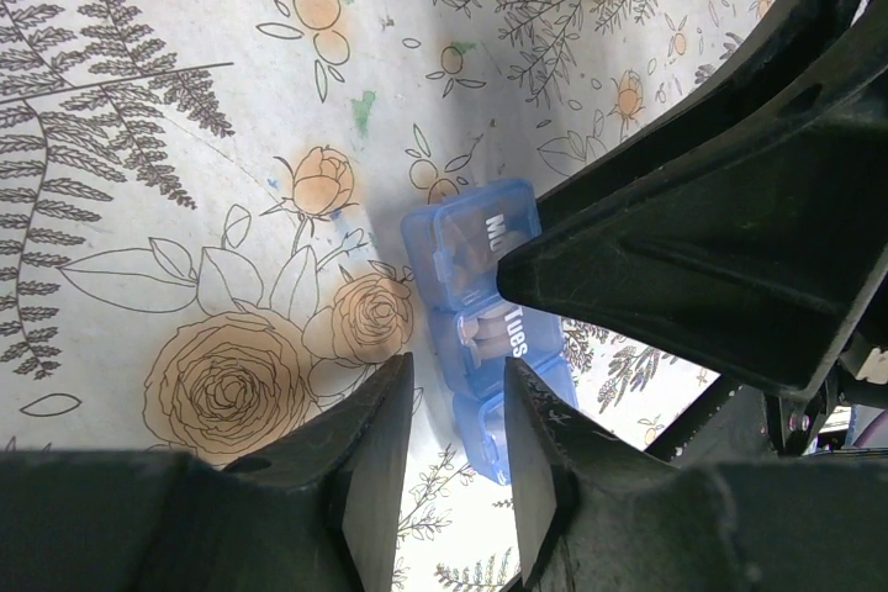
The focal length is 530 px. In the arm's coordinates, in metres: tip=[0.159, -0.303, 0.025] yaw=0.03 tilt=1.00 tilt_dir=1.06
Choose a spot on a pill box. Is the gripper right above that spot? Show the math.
Pill box: at (463, 231)
Going straight down, the gripper lands at: (455, 368)
Gap right in the picture: about -0.004 m
Gap up in the picture: about 0.038 m
Picture right, in the arm's axes = (cos(yaw), sin(yaw)) = (cos(0.03), sin(0.03)) = (1.000, 0.030)
Picture up, in the arm's axes = (-sin(yaw), cos(yaw)) = (-0.030, 1.000)
Move = gap right * picture right + gap up * picture up = -0.004 * (1.000, 0.030) + 0.038 * (-0.030, 1.000) = (-0.005, 0.038) m
New position = tip + move = (0.159, -0.303) + (-0.005, 0.038) = (0.154, -0.265) m
Length of the move = sqrt((-0.005)^2 + 0.038^2) = 0.038 m
Lined up (within 0.02 m)? 0.038 >= 0.02, so no
